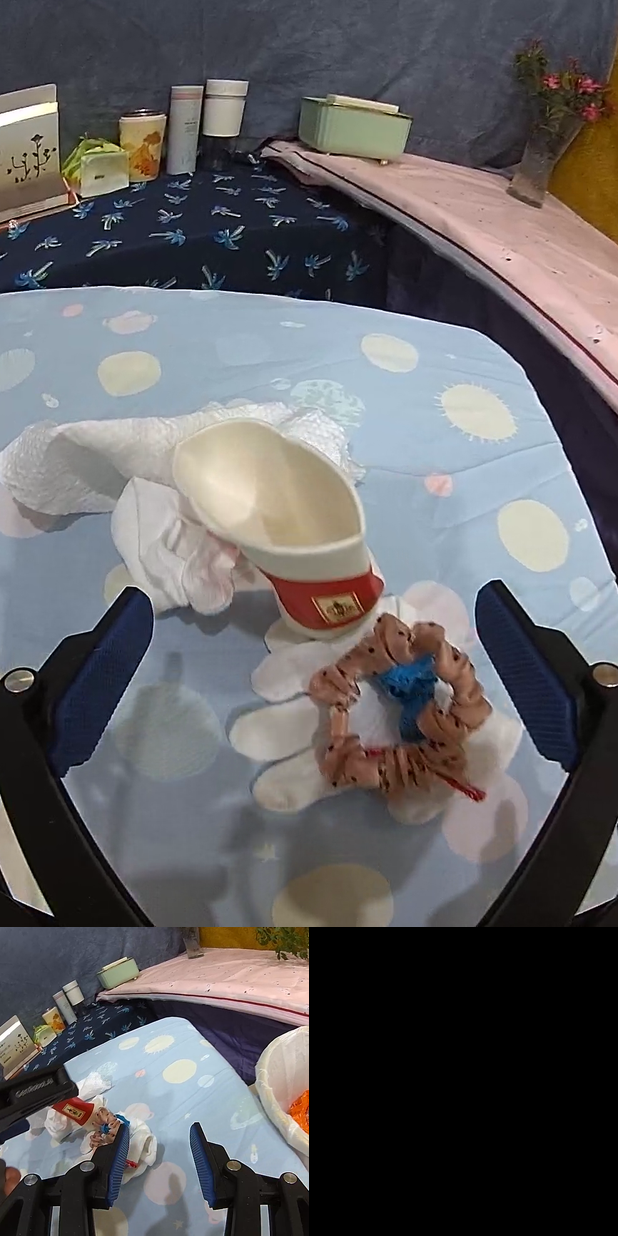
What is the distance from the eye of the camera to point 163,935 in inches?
37.58

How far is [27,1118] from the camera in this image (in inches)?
11.41

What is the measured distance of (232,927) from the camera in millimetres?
757

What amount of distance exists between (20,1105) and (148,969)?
1.145 m

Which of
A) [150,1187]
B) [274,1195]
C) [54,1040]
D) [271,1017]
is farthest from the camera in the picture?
[54,1040]

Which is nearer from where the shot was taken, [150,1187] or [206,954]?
[150,1187]

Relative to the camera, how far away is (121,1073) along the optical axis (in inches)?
13.93

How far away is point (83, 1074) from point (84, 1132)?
16.8cm

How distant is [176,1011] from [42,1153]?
70.2 cm

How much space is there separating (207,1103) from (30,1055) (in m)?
0.811

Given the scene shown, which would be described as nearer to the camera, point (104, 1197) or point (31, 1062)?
point (104, 1197)

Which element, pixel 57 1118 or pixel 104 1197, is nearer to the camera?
pixel 104 1197

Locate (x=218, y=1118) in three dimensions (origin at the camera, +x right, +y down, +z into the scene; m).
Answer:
(0.075, 0.043, 0.214)

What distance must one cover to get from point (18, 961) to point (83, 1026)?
522 mm

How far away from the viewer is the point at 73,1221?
0.047 metres

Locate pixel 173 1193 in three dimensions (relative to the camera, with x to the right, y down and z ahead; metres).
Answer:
(0.018, 0.112, 0.169)

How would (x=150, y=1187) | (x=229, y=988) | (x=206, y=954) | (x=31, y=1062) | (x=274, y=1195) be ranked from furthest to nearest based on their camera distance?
(x=206, y=954)
(x=31, y=1062)
(x=229, y=988)
(x=150, y=1187)
(x=274, y=1195)

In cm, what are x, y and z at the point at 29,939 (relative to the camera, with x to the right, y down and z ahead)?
(-62.1, -70.1, 60.9)

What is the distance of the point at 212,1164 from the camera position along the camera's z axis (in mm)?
80

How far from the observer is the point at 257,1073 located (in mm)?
223

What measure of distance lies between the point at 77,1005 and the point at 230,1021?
2.613 ft

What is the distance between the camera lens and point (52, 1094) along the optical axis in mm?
127

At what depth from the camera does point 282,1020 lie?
0.301m
